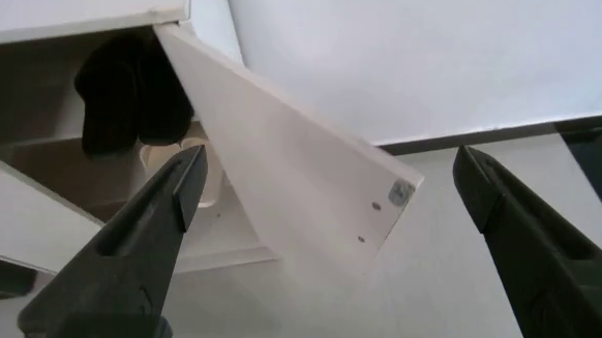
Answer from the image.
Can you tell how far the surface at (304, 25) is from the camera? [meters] Approx. 0.697 m
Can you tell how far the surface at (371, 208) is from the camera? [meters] Approx. 0.293 m
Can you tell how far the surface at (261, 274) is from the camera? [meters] Approx. 1.038 m
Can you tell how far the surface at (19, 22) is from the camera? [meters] Approx. 0.286 m
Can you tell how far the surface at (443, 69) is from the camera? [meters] Approx. 0.845 m
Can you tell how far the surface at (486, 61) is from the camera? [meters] Approx. 0.844 m
